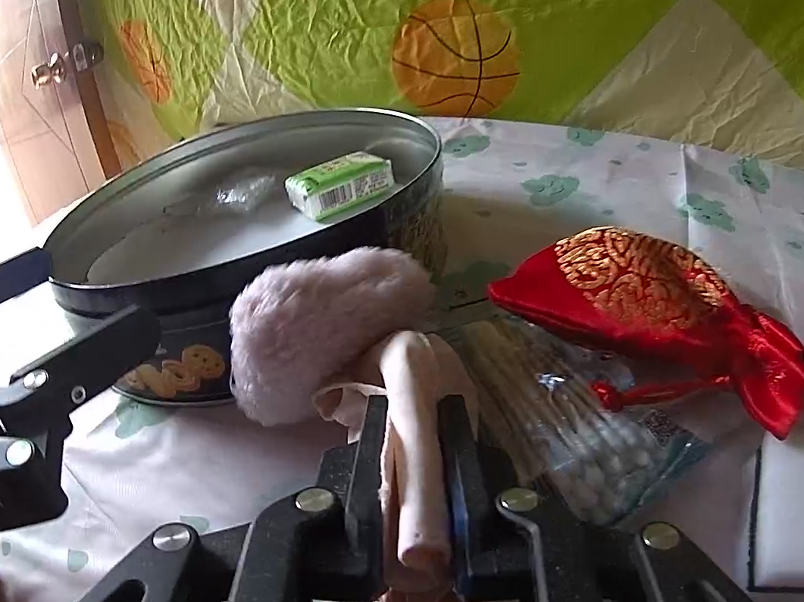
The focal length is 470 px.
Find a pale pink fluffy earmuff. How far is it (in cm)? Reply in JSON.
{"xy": [305, 319], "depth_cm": 14.2}
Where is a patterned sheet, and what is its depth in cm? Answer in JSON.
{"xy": [221, 466], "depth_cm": 16.8}
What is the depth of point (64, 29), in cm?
59.8
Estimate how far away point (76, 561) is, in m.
0.13
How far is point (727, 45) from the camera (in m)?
0.33
